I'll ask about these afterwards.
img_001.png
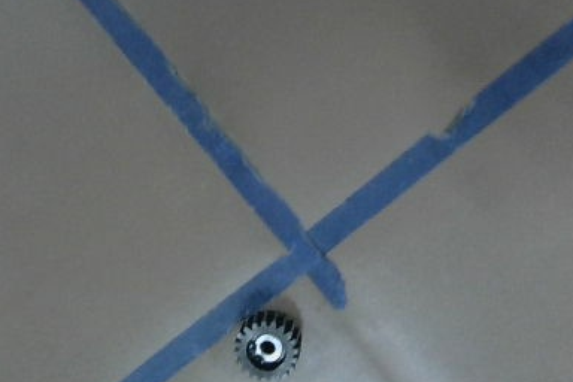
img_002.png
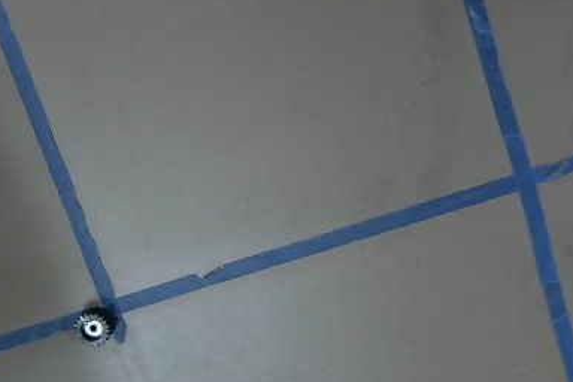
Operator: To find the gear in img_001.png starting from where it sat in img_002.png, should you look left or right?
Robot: right
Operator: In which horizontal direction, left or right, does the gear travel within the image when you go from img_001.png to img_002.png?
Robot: left
